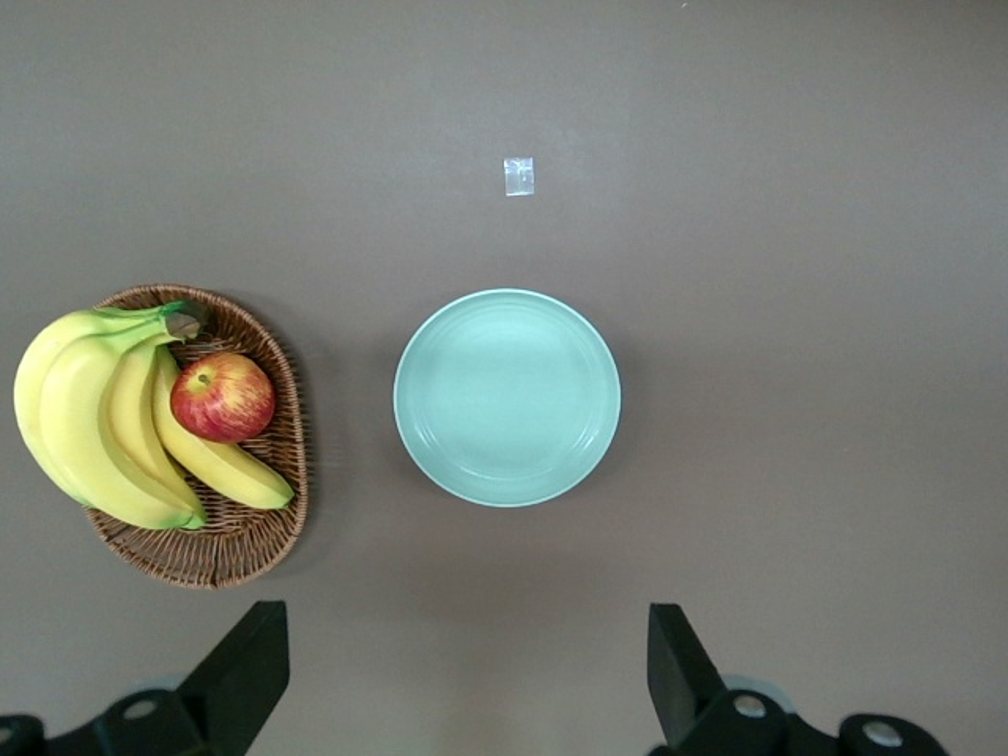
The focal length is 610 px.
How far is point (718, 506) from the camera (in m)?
0.584
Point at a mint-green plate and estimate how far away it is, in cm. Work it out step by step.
Position in the image: (506, 394)
Edge pixels: (394, 398), (619, 398)
Apparent size = 619 − 394 = 225 px
True size ≈ 19.7 cm
Depth = focal length × true size ÷ apparent size = 610 × 19.7 ÷ 225 = 53.4 cm
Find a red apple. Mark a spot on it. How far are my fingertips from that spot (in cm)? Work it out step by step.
Where the fingertips would meet: pixel (470, 615), depth ≈ 16.4 cm
Red apple: pixel (222, 394), depth ≈ 47.9 cm
Forward = object depth − fingertip depth = 47.9 − 16.4 = 31.5 cm
Right of the fingertips ≈ -21.5 cm
Down from the fingertips ≈ -5.5 cm
Distance = √(forward² + right² + down²) = √(31.5² + (-21.5)² + (-5.5)²) = 38.5 cm
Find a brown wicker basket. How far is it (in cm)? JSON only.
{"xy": [243, 542], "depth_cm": 57.6}
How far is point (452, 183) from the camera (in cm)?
51.4
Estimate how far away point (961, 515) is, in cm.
58.9
